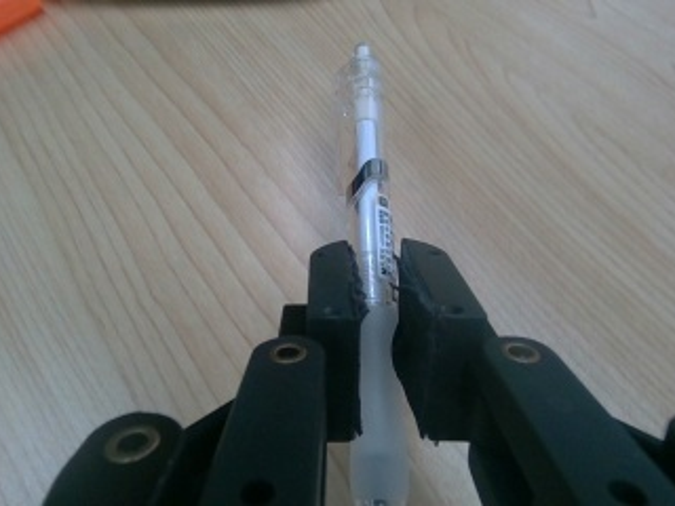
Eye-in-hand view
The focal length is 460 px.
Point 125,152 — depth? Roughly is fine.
18 cm
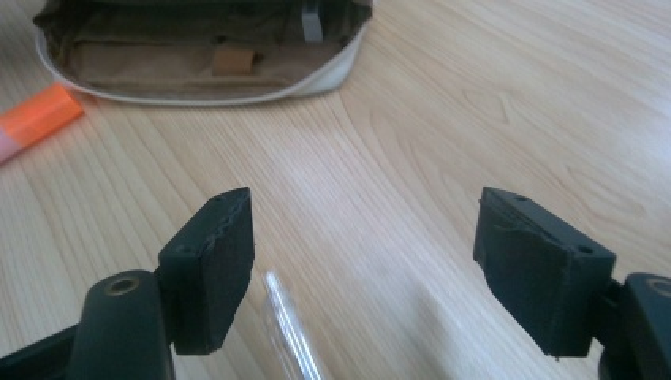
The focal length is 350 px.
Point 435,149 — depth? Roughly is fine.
18 cm
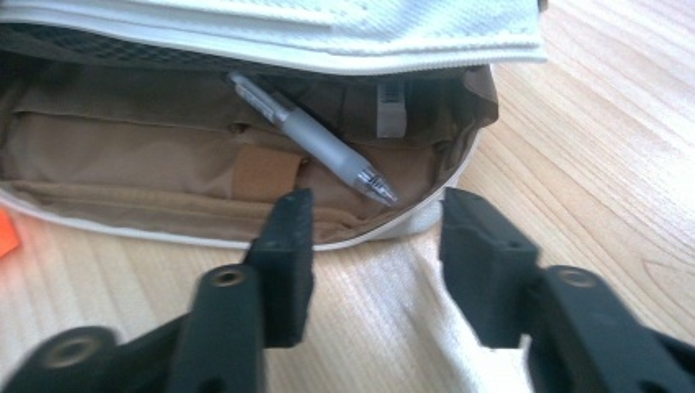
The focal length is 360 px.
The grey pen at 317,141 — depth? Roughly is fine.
14 cm
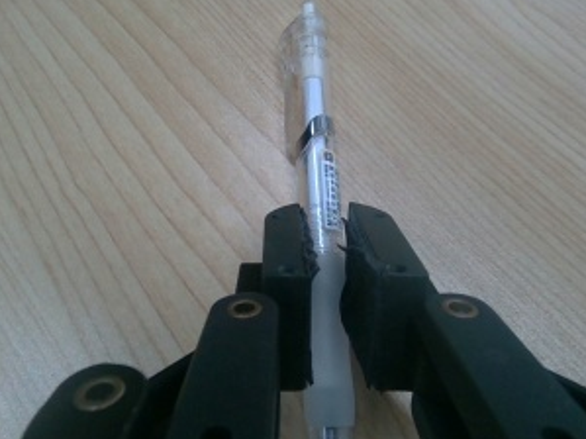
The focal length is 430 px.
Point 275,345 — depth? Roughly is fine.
6 cm
